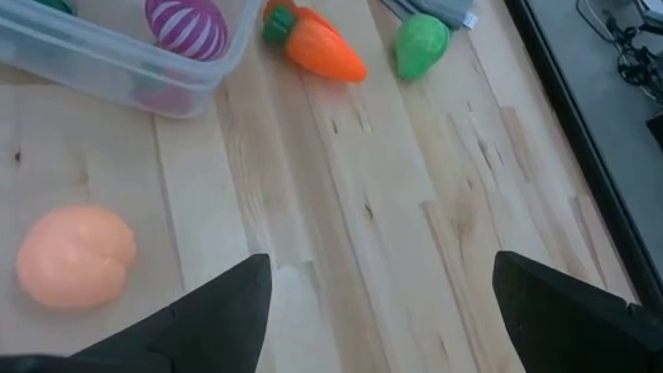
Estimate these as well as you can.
Operator: Out of the point at (638, 162) and the orange ball at (75, 257), which one is the farther away?
Robot: I think the point at (638, 162).
Operator: Camera-wise, the point at (642, 42) or the point at (253, 8), which is closer?
Robot: the point at (253, 8)
Operator: How far away does the point at (267, 285) sit from the point where this was shot? In inches, please.
Robot: I'd say 4.0 inches.
Operator: i need the depth for the point at (573, 55)
In inches, please.
Robot: Around 95.0 inches.
Operator: Which is nearest the camera out of the point at (357, 244) and the point at (133, 295)?
Robot: The point at (133, 295) is closer.
